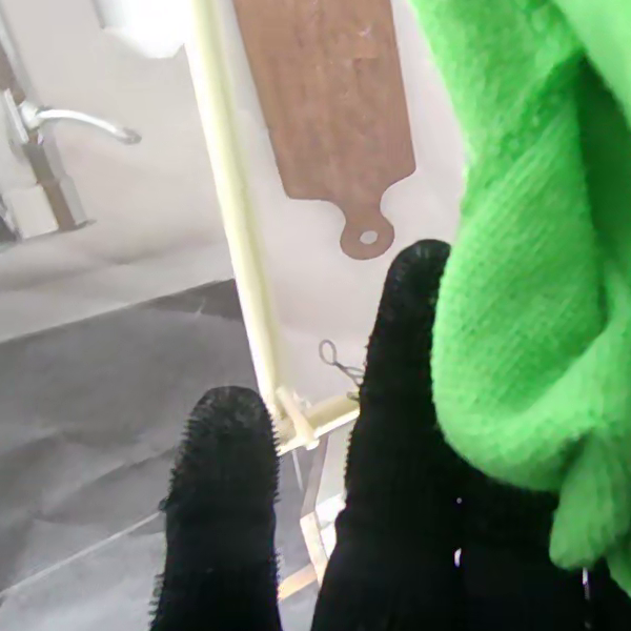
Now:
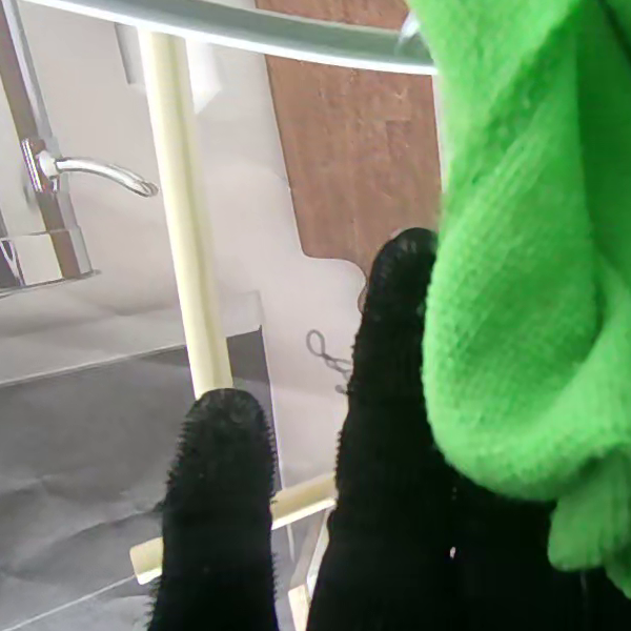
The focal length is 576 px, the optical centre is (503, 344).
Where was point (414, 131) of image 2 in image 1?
[380, 69]
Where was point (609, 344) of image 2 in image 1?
moved
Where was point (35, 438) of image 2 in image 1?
[50, 388]
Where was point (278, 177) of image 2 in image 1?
[255, 120]
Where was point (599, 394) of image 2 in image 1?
moved
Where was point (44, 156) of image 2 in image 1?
[26, 106]
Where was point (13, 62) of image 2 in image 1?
out of view
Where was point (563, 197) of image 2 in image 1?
moved
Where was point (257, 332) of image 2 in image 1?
hidden
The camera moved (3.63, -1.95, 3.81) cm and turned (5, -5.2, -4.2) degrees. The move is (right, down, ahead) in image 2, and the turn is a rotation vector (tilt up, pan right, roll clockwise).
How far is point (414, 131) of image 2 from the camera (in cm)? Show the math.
Same point in image 1: (380, 69)
Lens distortion: small
With the camera's turn undone = (380, 69) rotated by (-5, 5.2, 4.2) degrees = (455, 126)
Parallax in x = 455 - 414 = 41 px
Pixels from centre = 455 - 503 = -48 px
Depth = (focal length * move right - pixels from centre * move ahead) / parallax = (576 * 3.63 - (-48) * 3.81) / 41 = (2090.88 - (-182.88)) / 41 = 2273.76 / 41 = 55.5 cm
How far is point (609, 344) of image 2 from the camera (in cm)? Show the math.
Same point in image 1: it moved, so can't triangulate
Estimated depth ≈ 7.0 cm
